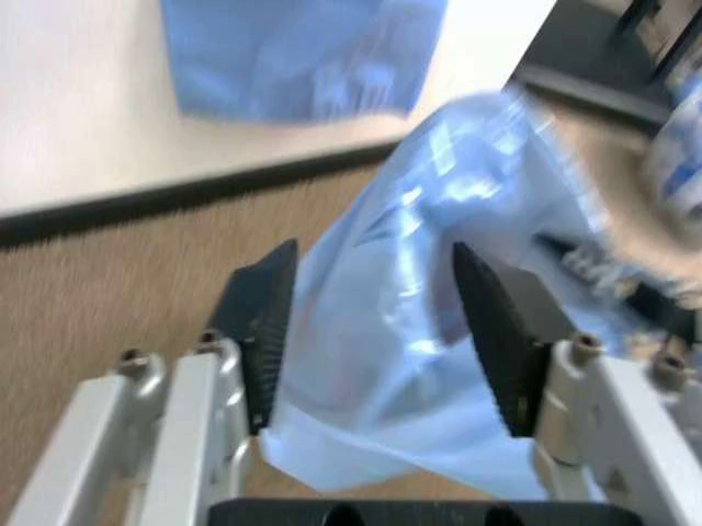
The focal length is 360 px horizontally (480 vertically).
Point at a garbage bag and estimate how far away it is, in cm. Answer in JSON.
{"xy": [249, 59], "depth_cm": 41.5}
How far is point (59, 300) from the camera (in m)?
0.473
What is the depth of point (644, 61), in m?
1.184
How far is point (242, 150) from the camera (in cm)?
55.0
